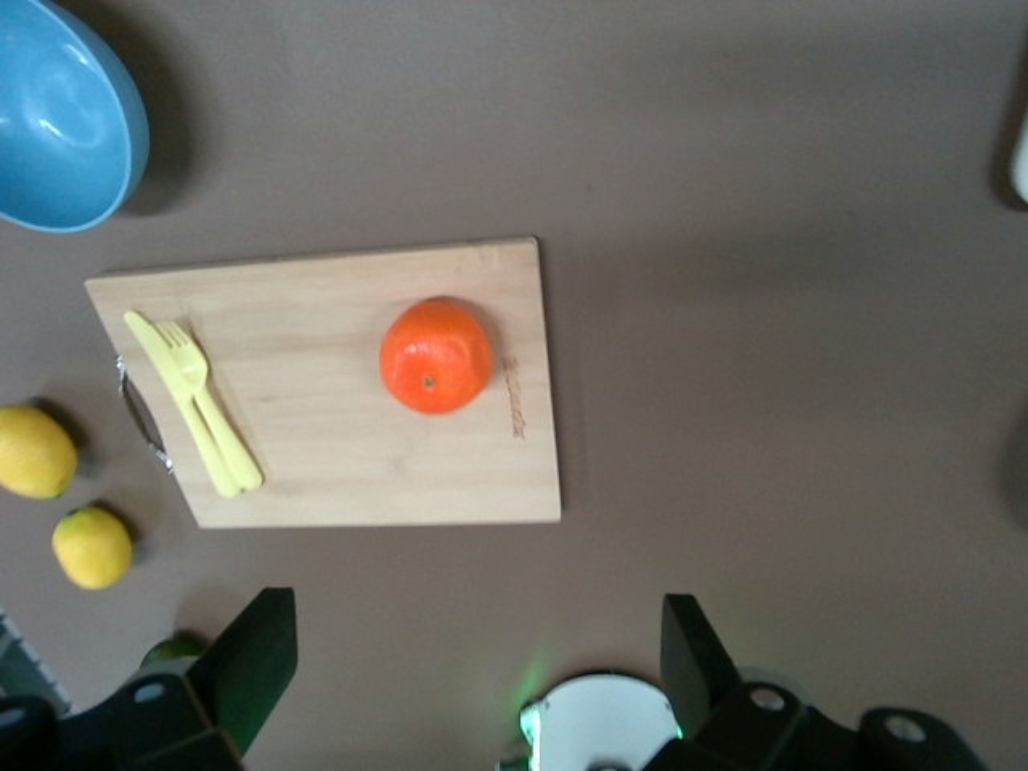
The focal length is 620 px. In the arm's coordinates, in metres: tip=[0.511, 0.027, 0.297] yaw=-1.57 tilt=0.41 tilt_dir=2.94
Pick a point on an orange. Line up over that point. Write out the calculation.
Orange: at (437, 352)
Where the gripper would land: (539, 281)
Error right in the image ≈ -0.061 m
Error up in the image ≈ -0.028 m
Image right, in the arm's axes = (cos(yaw), sin(yaw)) = (cos(-1.57), sin(-1.57)) = (0.001, -1.000)
Image up, in the arm's axes = (-sin(yaw), cos(yaw)) = (1.000, 0.001)
Move = error right × image right + error up × image up = -0.061 × (0.001, -1.000) + (-0.028) × (1.000, 0.001) = (-0.028, 0.061) m
New position = tip + move = (0.511, 0.027) + (-0.028, 0.061) = (0.483, 0.088) m
Length of the move = √((-0.028)² + 0.061²) = 0.067 m
Lined up before the move (within 0.02 m)? 0.067 ≥ 0.02, so no
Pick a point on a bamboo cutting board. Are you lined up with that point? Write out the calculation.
Bamboo cutting board: at (291, 330)
Where the gripper would land: (539, 281)
Error right in the image ≈ -0.182 m
Error up in the image ≈ -0.037 m
Image right, in the arm's axes = (cos(yaw), sin(yaw)) = (cos(-1.57), sin(-1.57)) = (0.001, -1.000)
Image up, in the arm's axes = (-sin(yaw), cos(yaw)) = (1.000, 0.001)
Move = error right × image right + error up × image up = -0.182 × (0.001, -1.000) + (-0.037) × (1.000, 0.001) = (-0.037, 0.182) m
New position = tip + move = (0.511, 0.027) + (-0.037, 0.182) = (0.474, 0.209) m
Length of the move = √((-0.037)² + 0.182²) = 0.186 m
Lined up (within 0.02 m)? 0.186 ≥ 0.02, so no
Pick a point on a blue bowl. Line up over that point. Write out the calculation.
Blue bowl: at (73, 116)
Where the gripper would land: (539, 281)
Error right in the image ≈ -0.295 m
Error up in the image ≈ 0.110 m
Image right, in the arm's axes = (cos(yaw), sin(yaw)) = (cos(-1.57), sin(-1.57)) = (0.001, -1.000)
Image up, in the arm's axes = (-sin(yaw), cos(yaw)) = (1.000, 0.001)
Move = error right × image right + error up × image up = -0.295 × (0.001, -1.000) + 0.110 × (1.000, 0.001) = (0.110, 0.295) m
New position = tip + move = (0.511, 0.027) + (0.110, 0.295) = (0.621, 0.322) m
Length of the move = √(0.110² + 0.295²) = 0.315 m
Lined up before the move (within 0.02 m)? 0.315 ≥ 0.02, so no
